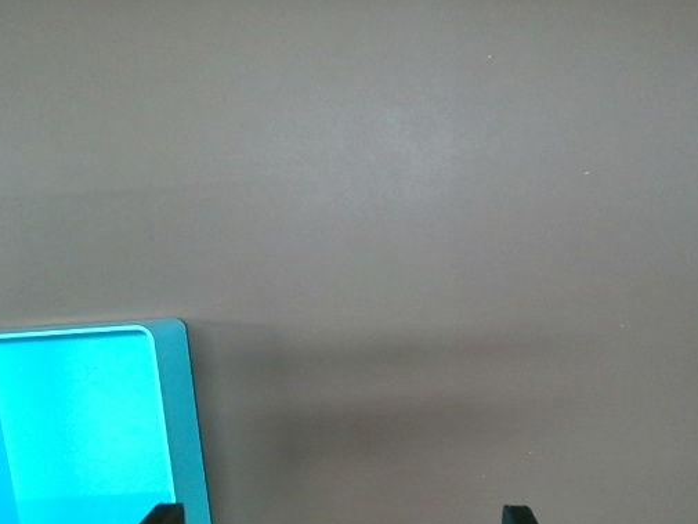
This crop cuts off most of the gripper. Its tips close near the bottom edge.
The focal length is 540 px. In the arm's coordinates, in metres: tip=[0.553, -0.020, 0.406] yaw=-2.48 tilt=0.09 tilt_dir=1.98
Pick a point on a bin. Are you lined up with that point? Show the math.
Bin: at (190, 447)
Spot straight below the gripper: (379, 304)
Error right in the image ≈ -0.200 m
Error up in the image ≈ -0.142 m
Image right, in the arm's axes = (cos(yaw), sin(yaw)) = (cos(-2.48), sin(-2.48)) = (-0.789, -0.614)
Image up, in the arm's axes = (-sin(yaw), cos(yaw)) = (0.614, -0.789)
Move = error right × image right + error up × image up = -0.200 × (-0.789, -0.614) + (-0.142) × (0.614, -0.789) = (0.071, 0.235) m
Goal = tip + move = (0.553, -0.020) + (0.071, 0.235) = (0.624, 0.215) m
Distance to move = √(0.071² + 0.235²) = 0.245 m
Lined up (within 0.02 m)? 0.245 ≥ 0.02, so no
